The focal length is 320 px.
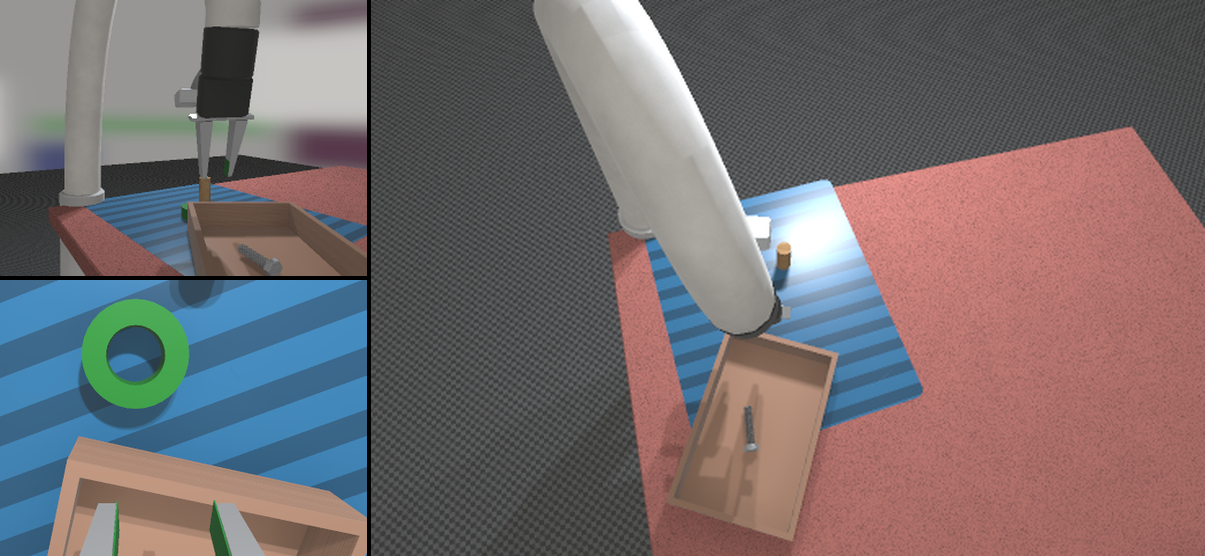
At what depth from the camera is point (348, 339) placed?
0.214m

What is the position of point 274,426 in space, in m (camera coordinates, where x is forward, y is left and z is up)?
(0.218, -0.056, -0.006)

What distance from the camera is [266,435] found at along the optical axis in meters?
0.218

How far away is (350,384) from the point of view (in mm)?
220

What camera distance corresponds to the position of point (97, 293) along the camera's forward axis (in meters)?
0.180

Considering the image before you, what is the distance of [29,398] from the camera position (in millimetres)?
185

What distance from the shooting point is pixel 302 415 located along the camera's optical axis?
0.219 meters

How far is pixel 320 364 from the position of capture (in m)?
0.214

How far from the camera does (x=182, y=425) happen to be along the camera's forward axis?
206mm

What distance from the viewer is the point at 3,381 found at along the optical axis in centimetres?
18.0
